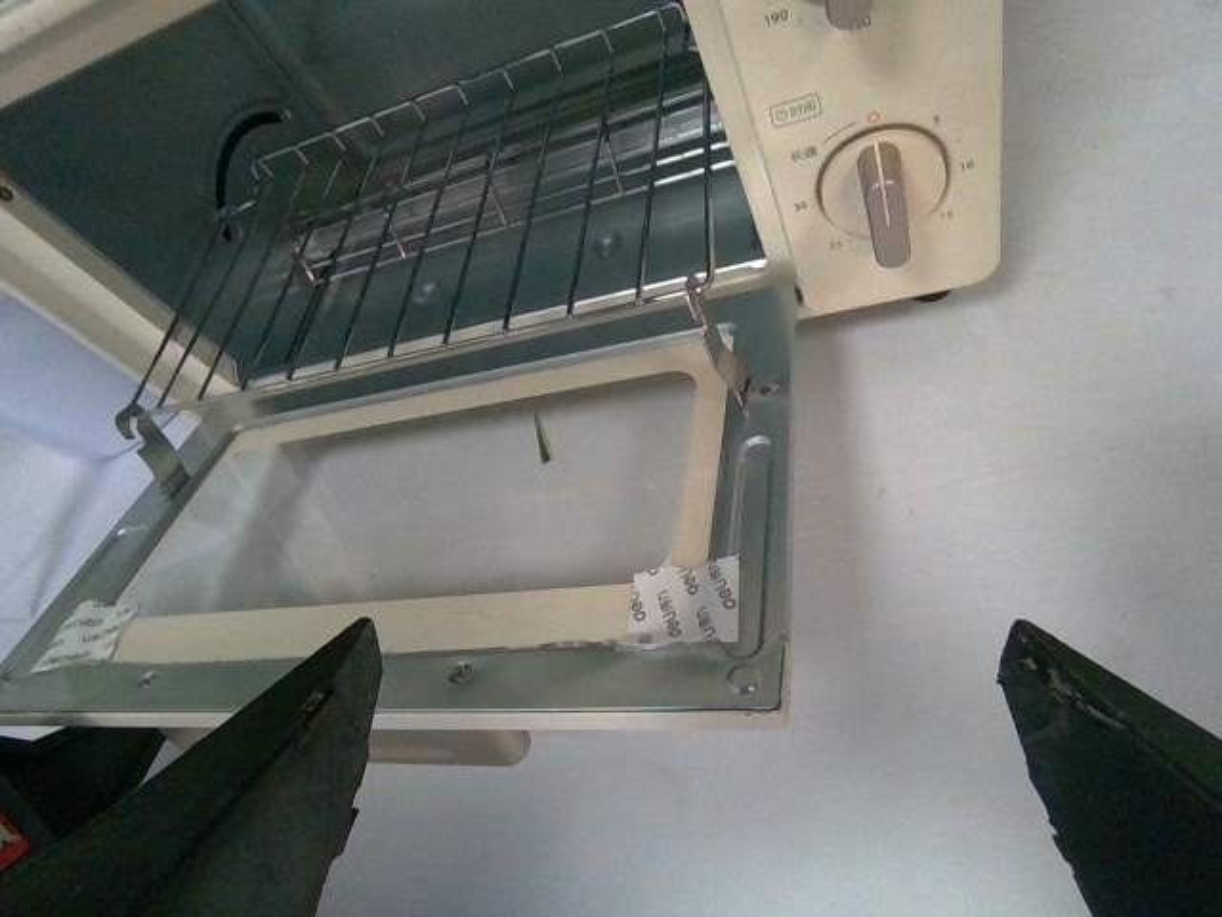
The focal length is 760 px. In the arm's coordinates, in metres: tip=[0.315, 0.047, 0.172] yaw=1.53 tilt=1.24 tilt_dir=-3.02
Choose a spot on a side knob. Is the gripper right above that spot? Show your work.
Side knob: at (883, 191)
Where the gripper would land: (857, 858)
Gap right in the image ≈ 0.051 m
Gap up in the image ≈ 0.145 m
Image right, in the arm's axes = (cos(yaw), sin(yaw)) = (cos(1.53), sin(1.53)) = (0.041, 0.999)
Image up, in the arm's axes = (-sin(yaw), cos(yaw)) = (-0.999, 0.041)
Move = gap right · image right + gap up · image up = 0.051 · (0.041, 0.999) + 0.145 · (-0.999, 0.041) = (-0.143, 0.057) m
New position = tip + move = (0.315, 0.047) + (-0.143, 0.057) = (0.172, 0.104) m
Length of the move = √((-0.143)² + 0.057²) = 0.154 m
Lined up (within 0.02 m)? 0.154 ≥ 0.02, so no
